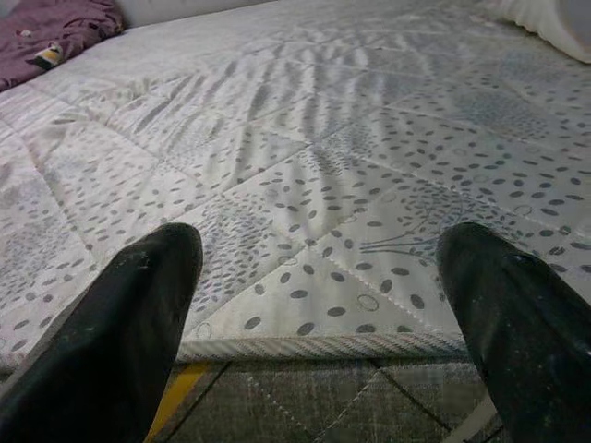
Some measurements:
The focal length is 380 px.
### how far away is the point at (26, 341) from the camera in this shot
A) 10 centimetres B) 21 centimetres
B

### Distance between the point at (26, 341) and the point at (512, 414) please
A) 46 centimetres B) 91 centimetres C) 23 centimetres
C

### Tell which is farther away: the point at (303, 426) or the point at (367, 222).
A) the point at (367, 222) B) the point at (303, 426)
A

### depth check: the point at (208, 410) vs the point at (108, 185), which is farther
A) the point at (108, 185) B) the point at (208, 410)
A

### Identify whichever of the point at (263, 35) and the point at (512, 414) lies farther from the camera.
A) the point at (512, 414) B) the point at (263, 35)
B

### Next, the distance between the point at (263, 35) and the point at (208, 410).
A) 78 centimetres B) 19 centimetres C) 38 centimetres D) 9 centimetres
A

